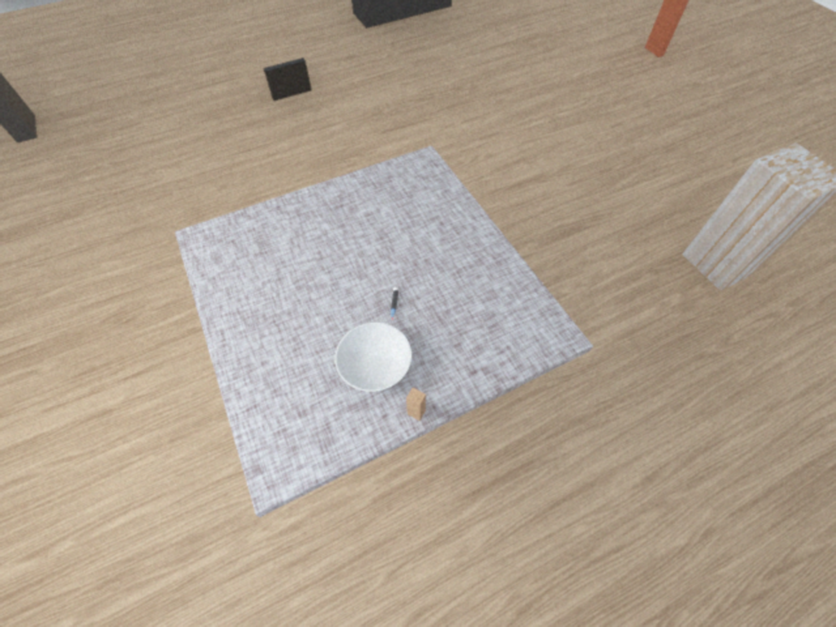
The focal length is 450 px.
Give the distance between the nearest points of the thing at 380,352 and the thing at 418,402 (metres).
0.05 meters
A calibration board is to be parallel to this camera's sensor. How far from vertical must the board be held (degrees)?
58 deg
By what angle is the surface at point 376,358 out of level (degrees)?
0 deg
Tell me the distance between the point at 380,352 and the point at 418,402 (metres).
0.21 meters
